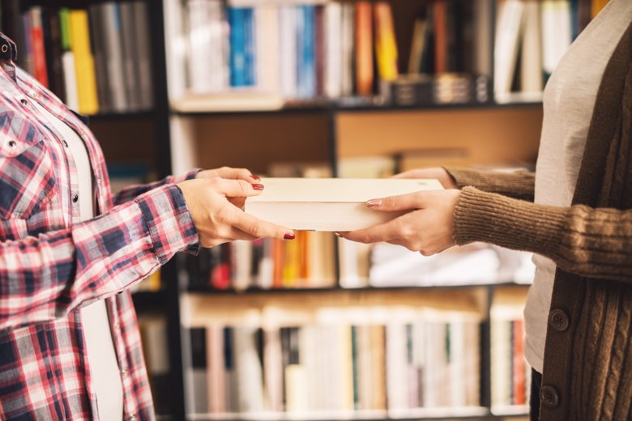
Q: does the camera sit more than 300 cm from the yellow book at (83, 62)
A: no
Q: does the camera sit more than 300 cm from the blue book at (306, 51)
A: no
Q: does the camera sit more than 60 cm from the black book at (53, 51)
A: yes
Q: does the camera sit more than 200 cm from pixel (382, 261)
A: no
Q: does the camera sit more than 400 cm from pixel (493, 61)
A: no
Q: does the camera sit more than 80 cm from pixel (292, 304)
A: yes
